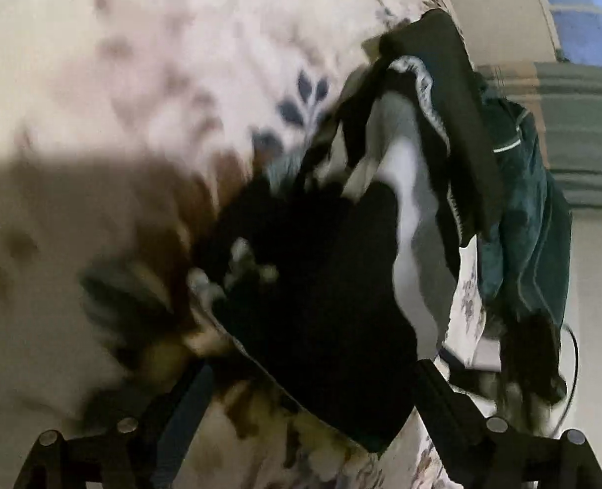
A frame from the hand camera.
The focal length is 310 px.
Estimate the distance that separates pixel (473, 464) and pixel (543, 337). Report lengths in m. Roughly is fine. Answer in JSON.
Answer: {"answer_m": 0.21}
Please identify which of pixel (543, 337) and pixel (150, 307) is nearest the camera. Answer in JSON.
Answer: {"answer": "pixel (150, 307)"}
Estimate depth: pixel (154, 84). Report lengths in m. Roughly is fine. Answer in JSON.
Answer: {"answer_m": 0.10}
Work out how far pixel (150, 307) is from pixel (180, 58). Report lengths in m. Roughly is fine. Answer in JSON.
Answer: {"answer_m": 0.11}
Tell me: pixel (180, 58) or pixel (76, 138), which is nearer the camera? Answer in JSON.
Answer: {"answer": "pixel (76, 138)"}
